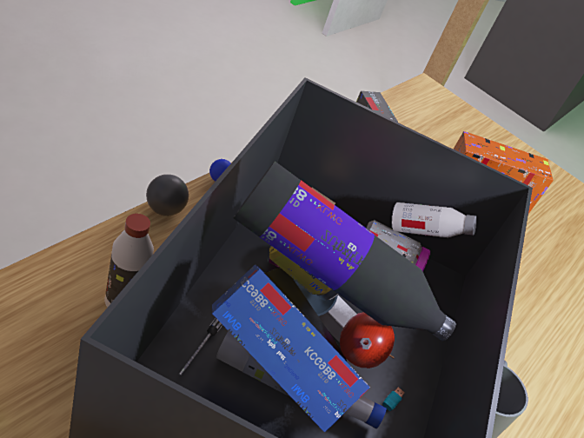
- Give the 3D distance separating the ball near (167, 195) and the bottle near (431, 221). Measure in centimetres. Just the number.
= 41.0
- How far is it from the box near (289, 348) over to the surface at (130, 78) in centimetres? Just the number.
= 224.7
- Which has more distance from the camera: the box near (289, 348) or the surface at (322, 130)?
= surface at (322, 130)
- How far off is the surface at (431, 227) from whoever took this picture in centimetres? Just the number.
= 101.9
